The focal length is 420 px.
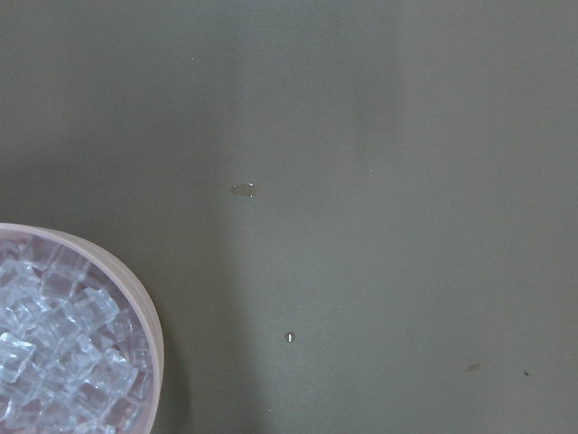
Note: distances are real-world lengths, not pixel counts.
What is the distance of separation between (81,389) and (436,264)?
304 mm

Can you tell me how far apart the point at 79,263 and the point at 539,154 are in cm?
38.3

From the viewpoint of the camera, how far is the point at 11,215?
0.359m

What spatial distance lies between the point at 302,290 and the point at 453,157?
17.5 centimetres

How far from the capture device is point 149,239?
1.192 feet

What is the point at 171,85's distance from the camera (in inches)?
13.84

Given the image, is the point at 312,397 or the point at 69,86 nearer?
the point at 69,86

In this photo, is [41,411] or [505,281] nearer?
[41,411]

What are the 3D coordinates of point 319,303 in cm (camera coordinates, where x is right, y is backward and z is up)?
(2.6, -37.1, -7.8)

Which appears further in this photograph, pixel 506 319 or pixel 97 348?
pixel 506 319

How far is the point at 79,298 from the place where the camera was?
309 millimetres

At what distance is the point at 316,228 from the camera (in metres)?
0.365

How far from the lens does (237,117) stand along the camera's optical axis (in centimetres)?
35.5

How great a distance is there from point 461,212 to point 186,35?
0.914ft

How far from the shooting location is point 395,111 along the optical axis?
357 millimetres

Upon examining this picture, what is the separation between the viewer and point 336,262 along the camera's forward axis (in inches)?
14.50

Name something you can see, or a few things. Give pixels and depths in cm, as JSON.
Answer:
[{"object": "ice", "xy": [54, 363], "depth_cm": 30.6}]

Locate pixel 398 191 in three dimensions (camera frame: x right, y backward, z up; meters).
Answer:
(0.094, -0.363, 0.021)
